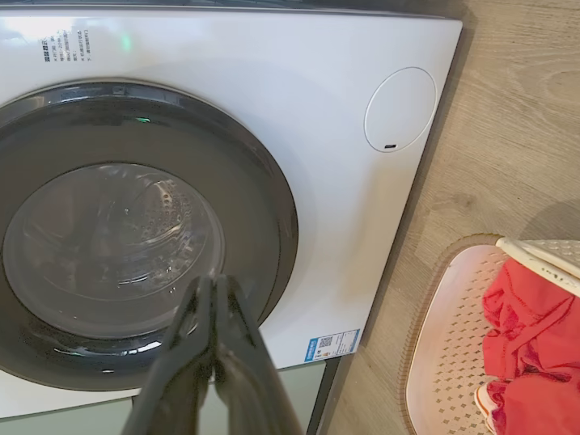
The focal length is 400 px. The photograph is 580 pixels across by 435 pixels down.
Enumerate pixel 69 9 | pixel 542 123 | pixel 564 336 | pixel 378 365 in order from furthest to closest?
pixel 378 365, pixel 542 123, pixel 564 336, pixel 69 9

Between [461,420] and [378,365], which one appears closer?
[461,420]

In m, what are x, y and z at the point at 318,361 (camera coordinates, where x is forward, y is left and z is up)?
(0.845, -0.056, -0.297)

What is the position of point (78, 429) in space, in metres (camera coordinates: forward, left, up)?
(0.665, 0.383, -0.392)

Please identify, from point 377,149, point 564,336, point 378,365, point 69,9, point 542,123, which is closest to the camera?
point 69,9

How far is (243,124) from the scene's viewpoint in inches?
19.65

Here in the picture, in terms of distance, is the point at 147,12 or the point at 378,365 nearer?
the point at 147,12

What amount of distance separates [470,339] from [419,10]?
1.406 feet

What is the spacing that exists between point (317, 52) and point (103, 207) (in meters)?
0.33

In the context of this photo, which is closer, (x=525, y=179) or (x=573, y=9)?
(x=573, y=9)

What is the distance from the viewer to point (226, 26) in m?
0.44

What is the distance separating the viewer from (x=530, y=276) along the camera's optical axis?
16.91 inches

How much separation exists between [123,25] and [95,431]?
0.70m

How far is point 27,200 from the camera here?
0.44 metres

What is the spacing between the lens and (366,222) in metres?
0.67

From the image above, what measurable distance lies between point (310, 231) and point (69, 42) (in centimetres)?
41.0

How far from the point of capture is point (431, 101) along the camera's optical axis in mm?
601

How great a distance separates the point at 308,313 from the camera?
728mm

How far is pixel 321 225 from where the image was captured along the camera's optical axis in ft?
2.07

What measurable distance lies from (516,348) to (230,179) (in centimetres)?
36.1

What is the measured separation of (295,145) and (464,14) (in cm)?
29.6

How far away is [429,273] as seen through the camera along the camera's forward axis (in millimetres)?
691

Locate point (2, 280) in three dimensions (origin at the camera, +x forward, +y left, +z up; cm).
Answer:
(47.0, 38.1, -8.4)
